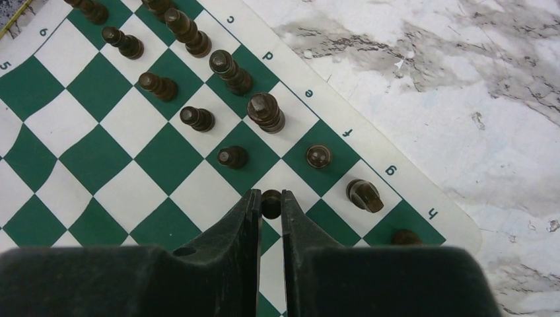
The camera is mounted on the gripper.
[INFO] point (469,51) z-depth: 18 cm
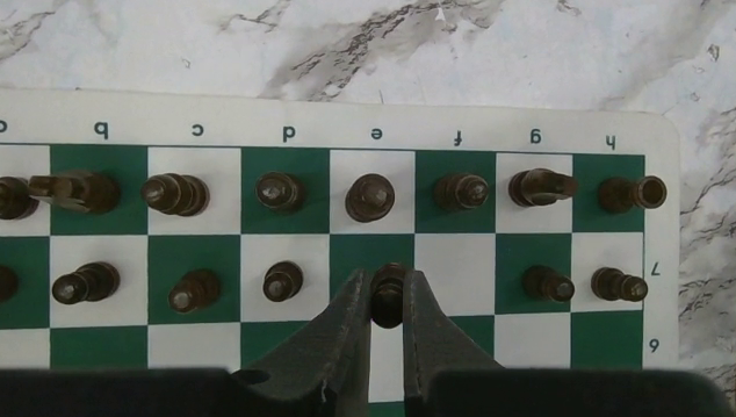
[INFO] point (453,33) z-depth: 23 cm
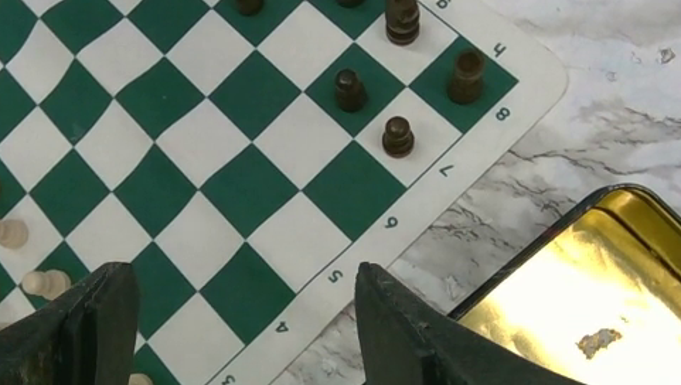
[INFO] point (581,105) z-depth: 30 cm
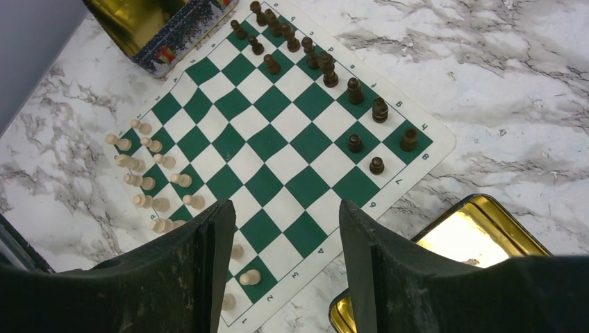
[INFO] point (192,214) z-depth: 37 cm
